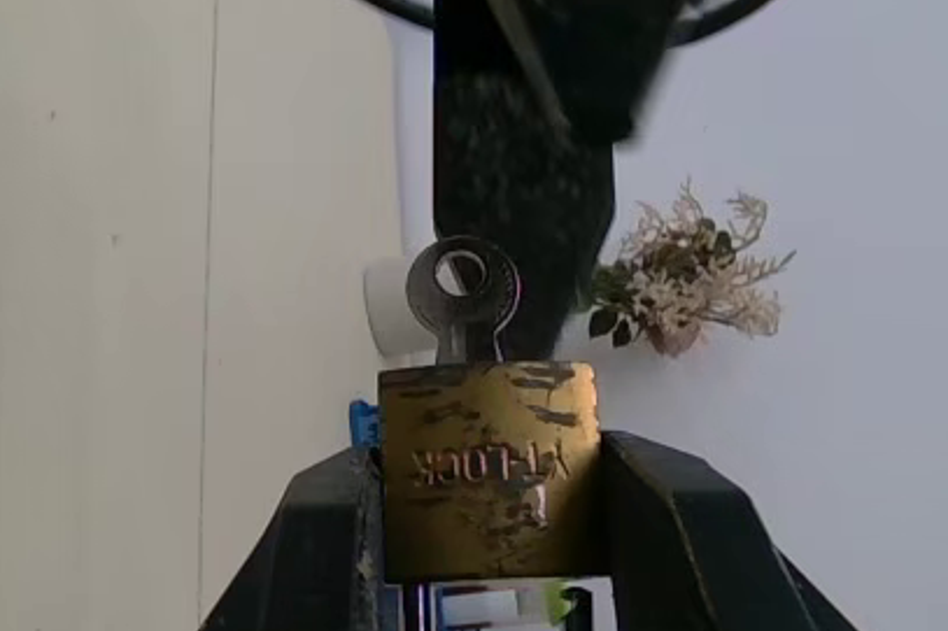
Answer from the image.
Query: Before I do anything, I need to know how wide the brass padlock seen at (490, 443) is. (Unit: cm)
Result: Approx. 2.2 cm.
